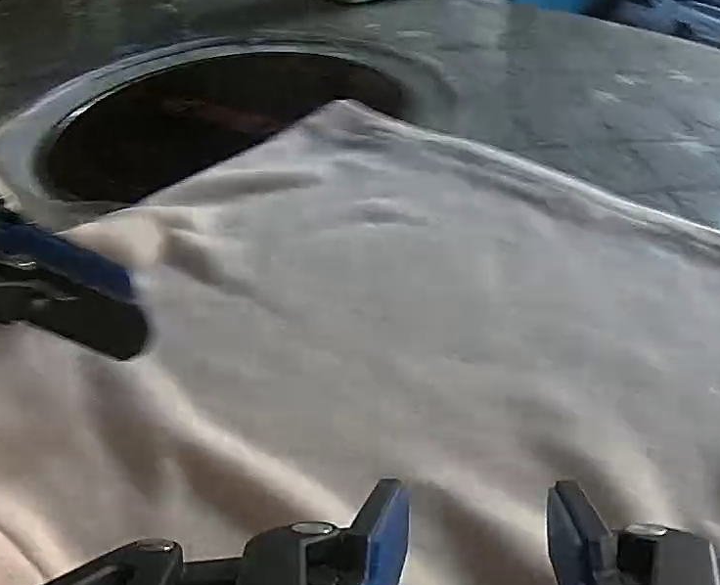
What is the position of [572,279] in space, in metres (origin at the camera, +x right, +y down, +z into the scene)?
(0.081, -0.005, 0.270)

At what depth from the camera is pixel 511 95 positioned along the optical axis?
1.438 feet

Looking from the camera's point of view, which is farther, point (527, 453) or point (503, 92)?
point (503, 92)

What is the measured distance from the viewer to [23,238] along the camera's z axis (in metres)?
0.246

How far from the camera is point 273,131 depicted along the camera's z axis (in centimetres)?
41.3

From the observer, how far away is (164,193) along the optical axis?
13.07 inches

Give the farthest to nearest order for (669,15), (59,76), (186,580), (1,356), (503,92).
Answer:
(669,15) > (59,76) > (503,92) > (1,356) > (186,580)

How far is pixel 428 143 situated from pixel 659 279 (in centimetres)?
14.8

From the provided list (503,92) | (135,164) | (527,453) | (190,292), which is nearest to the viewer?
(527,453)

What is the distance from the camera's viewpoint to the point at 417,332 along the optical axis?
0.821ft

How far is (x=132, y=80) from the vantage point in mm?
503

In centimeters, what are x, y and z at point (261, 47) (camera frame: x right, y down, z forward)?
(-8.0, -19.0, 54.1)

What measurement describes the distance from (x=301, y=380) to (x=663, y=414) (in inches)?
4.58

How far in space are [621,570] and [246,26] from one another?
1.897ft

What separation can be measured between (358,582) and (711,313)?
0.206 meters

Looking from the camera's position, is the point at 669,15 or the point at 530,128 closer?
the point at 530,128

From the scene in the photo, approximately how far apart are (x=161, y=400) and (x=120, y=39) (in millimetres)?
462

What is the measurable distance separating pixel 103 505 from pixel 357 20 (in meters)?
0.488

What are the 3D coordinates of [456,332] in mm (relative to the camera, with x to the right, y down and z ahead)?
(33, 14, 249)

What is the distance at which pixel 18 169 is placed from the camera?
1.312ft

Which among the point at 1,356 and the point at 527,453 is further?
the point at 1,356

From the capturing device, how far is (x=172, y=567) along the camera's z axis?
88 mm

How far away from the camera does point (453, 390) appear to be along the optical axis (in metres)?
0.226
